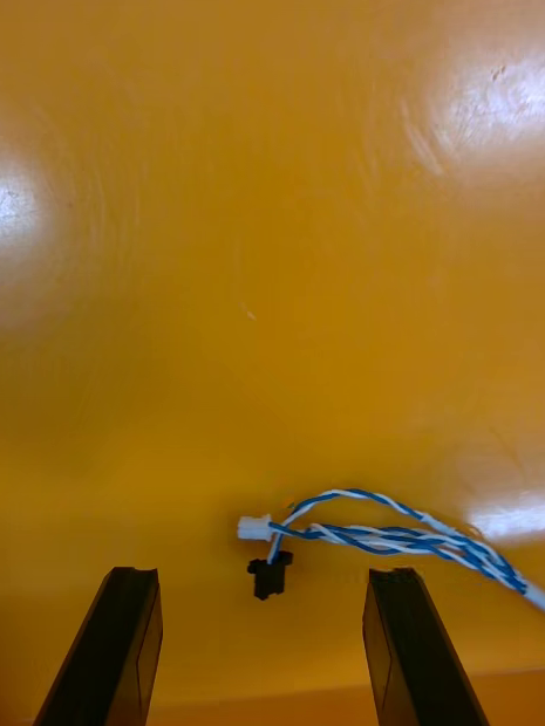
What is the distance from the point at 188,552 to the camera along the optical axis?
13.0 cm

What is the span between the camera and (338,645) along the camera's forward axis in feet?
0.459

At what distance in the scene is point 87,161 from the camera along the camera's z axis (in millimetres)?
102

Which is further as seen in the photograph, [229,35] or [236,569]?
[236,569]

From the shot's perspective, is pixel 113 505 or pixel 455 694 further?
pixel 113 505

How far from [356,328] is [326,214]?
28 millimetres

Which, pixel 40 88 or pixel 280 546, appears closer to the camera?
pixel 40 88

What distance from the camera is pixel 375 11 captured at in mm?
93

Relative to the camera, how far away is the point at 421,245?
0.107 metres

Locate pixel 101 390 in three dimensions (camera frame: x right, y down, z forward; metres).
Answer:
(-0.043, 0.007, 0.117)

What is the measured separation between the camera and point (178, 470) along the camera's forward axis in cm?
12.3

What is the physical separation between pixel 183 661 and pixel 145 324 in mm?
106

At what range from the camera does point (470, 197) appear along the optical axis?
0.104 m

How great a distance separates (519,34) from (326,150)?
0.147 ft

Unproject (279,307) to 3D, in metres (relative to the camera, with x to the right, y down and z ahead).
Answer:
(0.002, -0.013, 0.111)

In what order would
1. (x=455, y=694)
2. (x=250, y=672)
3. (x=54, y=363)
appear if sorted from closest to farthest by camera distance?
(x=455, y=694), (x=54, y=363), (x=250, y=672)

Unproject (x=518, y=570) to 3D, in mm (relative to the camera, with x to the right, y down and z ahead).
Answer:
(69, 59, 131)

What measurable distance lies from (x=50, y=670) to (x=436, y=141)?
0.185 metres

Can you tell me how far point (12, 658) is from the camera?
0.142m

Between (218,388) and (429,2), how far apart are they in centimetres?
9.5

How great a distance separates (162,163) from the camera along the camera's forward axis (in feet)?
0.333

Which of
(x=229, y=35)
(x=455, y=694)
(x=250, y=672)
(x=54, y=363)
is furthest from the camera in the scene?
(x=250, y=672)
